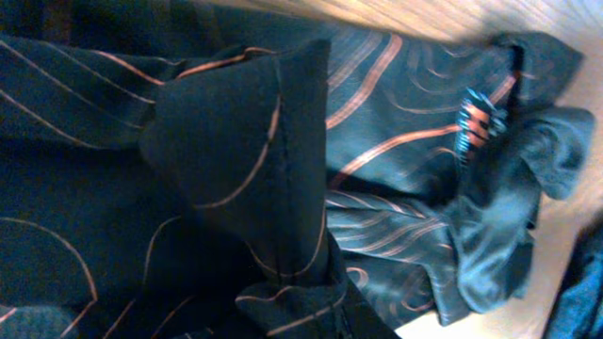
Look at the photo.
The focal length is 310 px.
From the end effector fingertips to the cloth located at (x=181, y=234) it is 2 inches.
